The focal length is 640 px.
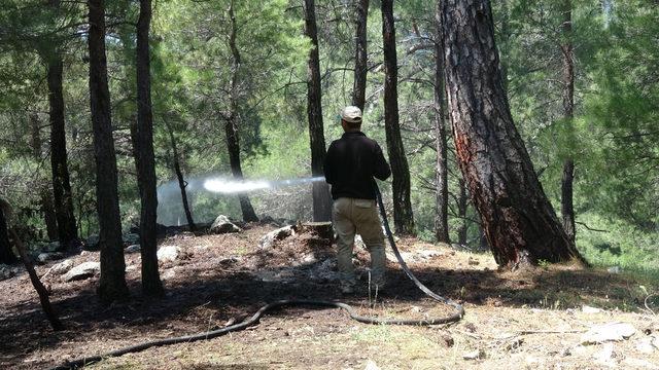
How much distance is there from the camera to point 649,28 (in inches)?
428

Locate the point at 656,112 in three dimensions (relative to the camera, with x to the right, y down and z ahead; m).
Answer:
(5.34, -1.19, 10.43)

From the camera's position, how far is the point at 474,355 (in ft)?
13.3

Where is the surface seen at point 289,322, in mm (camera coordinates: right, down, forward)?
(-352, 1219, 5660)

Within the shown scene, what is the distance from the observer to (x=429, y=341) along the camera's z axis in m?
4.57

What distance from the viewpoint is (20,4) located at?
298 inches

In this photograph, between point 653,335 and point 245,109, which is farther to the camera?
point 245,109

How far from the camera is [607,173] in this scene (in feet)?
36.9

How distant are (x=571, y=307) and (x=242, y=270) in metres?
4.19

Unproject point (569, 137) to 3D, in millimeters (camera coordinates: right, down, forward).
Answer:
(4321, -860, 11469)

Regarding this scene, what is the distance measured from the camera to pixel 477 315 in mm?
5453

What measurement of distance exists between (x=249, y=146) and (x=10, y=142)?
11389 mm

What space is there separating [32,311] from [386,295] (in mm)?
4116

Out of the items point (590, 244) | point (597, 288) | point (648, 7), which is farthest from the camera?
point (590, 244)

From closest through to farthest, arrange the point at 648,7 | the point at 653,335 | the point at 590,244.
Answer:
the point at 653,335, the point at 648,7, the point at 590,244

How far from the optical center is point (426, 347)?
4402 mm

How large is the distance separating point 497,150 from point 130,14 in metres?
4.93

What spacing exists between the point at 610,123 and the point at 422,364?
324 inches

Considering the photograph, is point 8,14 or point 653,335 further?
point 8,14

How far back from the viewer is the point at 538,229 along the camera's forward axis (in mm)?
7129

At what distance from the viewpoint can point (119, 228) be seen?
715 centimetres

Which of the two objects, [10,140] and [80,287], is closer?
[80,287]

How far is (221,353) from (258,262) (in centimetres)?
397
